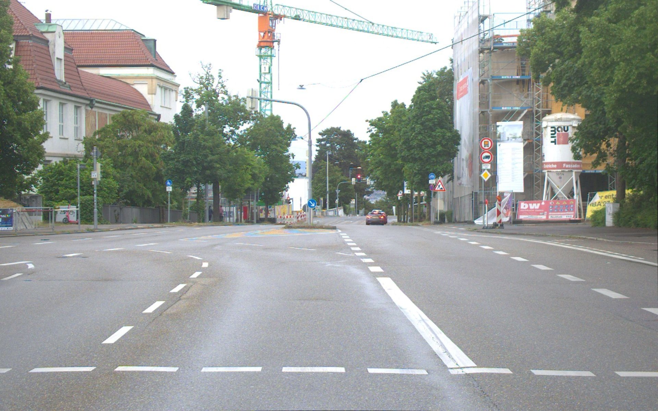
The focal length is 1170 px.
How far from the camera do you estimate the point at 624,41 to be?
39850mm

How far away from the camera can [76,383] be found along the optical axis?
917cm

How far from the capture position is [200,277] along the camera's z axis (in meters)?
20.5

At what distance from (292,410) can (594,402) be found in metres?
2.28

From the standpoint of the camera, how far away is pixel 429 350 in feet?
36.6

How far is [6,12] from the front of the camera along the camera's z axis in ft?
198

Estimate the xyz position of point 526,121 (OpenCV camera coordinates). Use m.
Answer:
(12.19, -4.84, 71.77)

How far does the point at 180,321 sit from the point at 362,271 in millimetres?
9227

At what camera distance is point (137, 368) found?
1013cm

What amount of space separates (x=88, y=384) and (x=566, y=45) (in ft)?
151

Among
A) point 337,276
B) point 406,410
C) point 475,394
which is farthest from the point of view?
point 337,276

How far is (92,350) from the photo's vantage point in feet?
36.9

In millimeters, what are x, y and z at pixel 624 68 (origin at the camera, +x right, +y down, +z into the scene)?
(10523, -4658, 41496)

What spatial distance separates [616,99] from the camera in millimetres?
39447

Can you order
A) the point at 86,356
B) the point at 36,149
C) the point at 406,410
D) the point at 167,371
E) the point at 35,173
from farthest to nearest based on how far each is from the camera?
the point at 35,173 > the point at 36,149 > the point at 86,356 > the point at 167,371 > the point at 406,410

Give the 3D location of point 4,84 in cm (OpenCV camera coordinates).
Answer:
(-1586, -573, 5785)

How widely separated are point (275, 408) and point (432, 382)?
172 cm

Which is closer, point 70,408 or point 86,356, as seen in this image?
point 70,408

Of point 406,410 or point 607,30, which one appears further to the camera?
point 607,30

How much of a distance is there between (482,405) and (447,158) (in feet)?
223

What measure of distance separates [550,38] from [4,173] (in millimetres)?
29426

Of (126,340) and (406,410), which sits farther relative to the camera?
(126,340)

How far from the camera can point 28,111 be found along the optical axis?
202 ft
